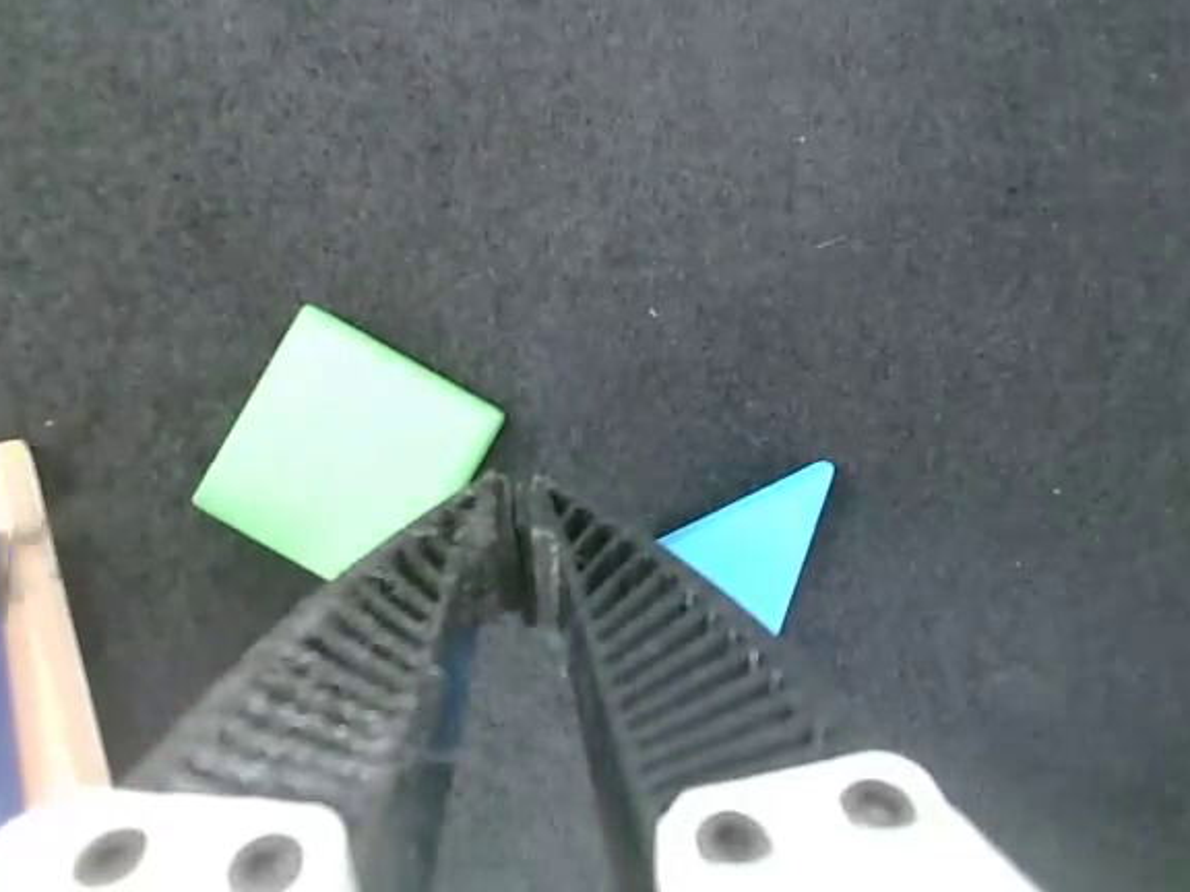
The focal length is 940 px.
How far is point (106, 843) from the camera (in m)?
0.071
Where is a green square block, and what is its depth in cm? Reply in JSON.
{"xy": [352, 438], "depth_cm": 14.3}
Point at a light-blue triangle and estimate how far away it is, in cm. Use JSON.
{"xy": [753, 546], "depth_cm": 14.2}
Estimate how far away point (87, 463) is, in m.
0.154
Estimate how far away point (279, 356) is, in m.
0.143
